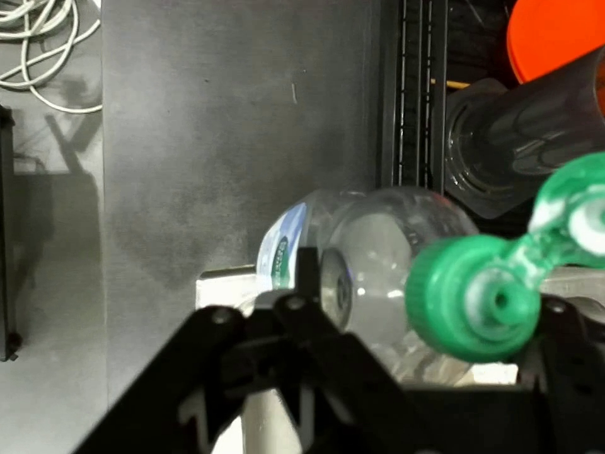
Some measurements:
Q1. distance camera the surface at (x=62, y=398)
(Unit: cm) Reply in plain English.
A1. The surface at (x=62, y=398) lies at roughly 112.1 centimetres from the camera.

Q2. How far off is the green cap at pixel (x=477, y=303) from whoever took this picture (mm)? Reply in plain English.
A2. Along the camera's viewing axis, the green cap at pixel (x=477, y=303) is 102 millimetres out.

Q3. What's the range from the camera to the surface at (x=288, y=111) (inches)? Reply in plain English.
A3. The surface at (x=288, y=111) has a depth from the camera of 14.6 inches.

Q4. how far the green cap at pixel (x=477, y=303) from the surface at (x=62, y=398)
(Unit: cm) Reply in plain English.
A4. The actual distance between the green cap at pixel (x=477, y=303) and the surface at (x=62, y=398) is close to 125.3 centimetres.

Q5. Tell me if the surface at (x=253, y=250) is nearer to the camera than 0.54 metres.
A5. yes

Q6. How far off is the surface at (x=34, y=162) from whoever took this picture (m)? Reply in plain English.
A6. The depth of the surface at (x=34, y=162) is 1.137 metres.

